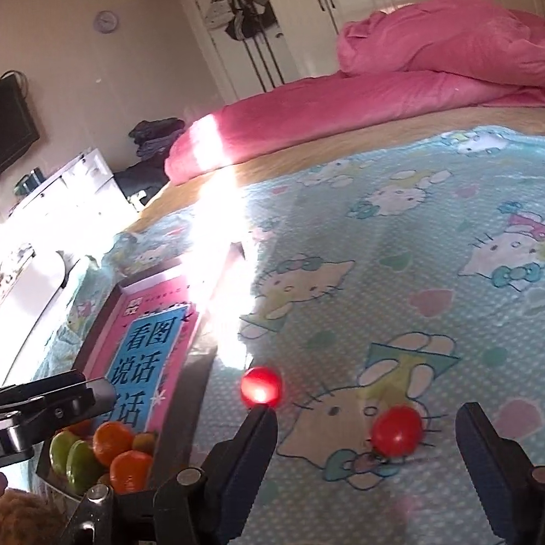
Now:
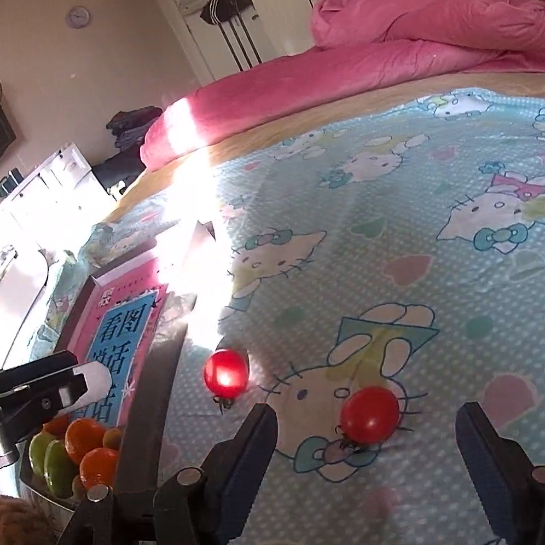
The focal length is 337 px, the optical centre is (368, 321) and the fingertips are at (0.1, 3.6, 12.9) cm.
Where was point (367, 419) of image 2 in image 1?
[393, 435]
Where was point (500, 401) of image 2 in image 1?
[511, 422]
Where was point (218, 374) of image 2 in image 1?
[253, 389]
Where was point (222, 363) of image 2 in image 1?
[257, 379]
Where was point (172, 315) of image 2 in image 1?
[207, 330]
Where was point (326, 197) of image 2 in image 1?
[354, 227]
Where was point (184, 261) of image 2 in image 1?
[220, 280]
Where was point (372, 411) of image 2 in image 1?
[398, 427]
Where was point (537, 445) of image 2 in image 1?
[542, 460]
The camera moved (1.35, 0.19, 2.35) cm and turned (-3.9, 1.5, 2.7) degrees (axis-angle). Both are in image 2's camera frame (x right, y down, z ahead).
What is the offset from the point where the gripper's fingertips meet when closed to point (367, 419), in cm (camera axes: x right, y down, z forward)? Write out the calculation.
Same point in image 1: (393, 435)
Lens distortion: too large to triangulate
Estimated depth ≈ 16.1 cm
Right of the camera = (x − centre x) × depth ÷ focal length = (367 − 368) × 16.1 ÷ 337 = 0.0 cm
Down from the camera = (y − centre y) × depth ÷ focal length = (419 − 321) × 16.1 ÷ 337 = 4.7 cm
Offset = (right, down, depth) − fingertips = (0.0, 4.7, 16.1) − (0.1, 3.6, 12.9) = (-0.1, 1.1, 3.2) cm
Between the fingers? no
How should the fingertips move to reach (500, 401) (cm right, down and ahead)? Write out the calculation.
Same point in image 1: (511, 422)
Lens distortion: too large to triangulate
Estimated depth ≈ 15.6 cm
Right of the camera ≈ 6.6 cm
Down from the camera ≈ 4.0 cm
Offset = (right, down, depth) − fingertips = (6.6, 4.0, 15.6) − (0.1, 3.6, 12.9) = (6.5, 0.4, 2.7) cm
Between the fingers? no
